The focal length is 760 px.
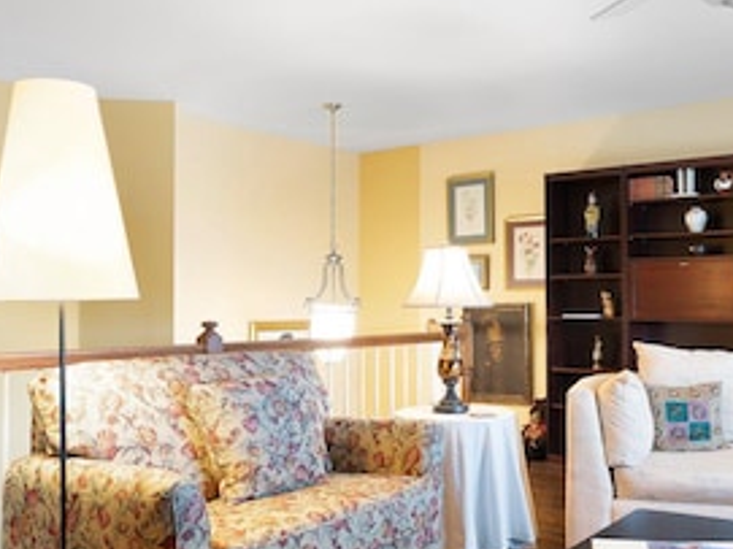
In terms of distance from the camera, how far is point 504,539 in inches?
122

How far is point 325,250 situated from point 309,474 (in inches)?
141

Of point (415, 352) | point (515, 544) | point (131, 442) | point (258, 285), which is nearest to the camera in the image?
point (131, 442)

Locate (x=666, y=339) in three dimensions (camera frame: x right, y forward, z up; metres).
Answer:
(1.93, 4.67, -0.42)

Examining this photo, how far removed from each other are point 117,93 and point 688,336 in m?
3.82

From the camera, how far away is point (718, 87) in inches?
173

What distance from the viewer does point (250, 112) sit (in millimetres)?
5221

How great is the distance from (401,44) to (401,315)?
2.67 m

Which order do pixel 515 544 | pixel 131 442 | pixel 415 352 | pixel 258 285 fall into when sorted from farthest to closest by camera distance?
pixel 258 285
pixel 415 352
pixel 515 544
pixel 131 442

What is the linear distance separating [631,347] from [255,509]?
301 centimetres

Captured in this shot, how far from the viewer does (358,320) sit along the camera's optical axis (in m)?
6.32

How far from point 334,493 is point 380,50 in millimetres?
2366

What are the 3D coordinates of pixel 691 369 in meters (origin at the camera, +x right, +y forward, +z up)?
(1.51, 3.34, -0.44)

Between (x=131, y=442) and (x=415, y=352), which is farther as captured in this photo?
(x=415, y=352)

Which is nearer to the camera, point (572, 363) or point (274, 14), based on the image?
point (274, 14)

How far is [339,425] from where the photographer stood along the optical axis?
2.99 m

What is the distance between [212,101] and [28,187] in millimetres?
3014

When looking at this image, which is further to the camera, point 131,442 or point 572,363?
point 572,363

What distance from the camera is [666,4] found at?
3.24 meters

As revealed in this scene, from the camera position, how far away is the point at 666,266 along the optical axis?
4.51 m

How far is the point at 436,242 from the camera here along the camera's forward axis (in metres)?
5.97

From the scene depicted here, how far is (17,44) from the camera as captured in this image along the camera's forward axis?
4.10 meters

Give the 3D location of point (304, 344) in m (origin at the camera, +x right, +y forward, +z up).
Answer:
(-0.27, 3.56, -0.33)
